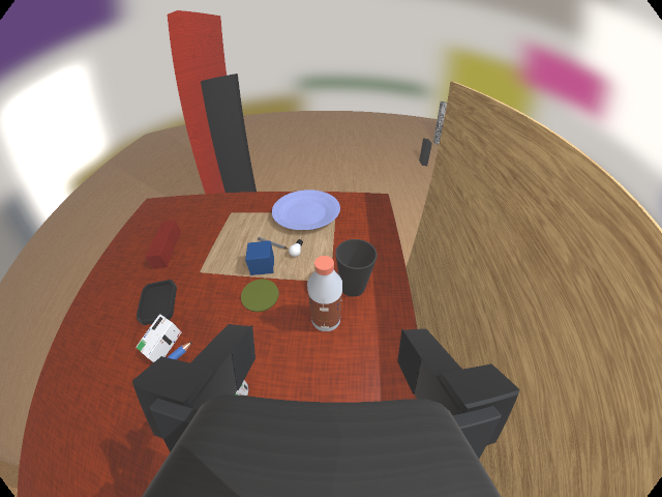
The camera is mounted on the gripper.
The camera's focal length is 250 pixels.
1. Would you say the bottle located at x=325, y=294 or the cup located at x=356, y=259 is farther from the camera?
the cup
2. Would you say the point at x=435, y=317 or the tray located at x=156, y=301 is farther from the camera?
the point at x=435, y=317
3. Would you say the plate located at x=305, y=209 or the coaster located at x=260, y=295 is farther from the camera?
the plate
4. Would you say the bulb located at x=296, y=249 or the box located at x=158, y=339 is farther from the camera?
the bulb
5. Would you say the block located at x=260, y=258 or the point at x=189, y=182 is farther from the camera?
the point at x=189, y=182
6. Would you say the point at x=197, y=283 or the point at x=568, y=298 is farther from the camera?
the point at x=197, y=283
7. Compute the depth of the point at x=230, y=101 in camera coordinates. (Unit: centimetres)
130.0 cm
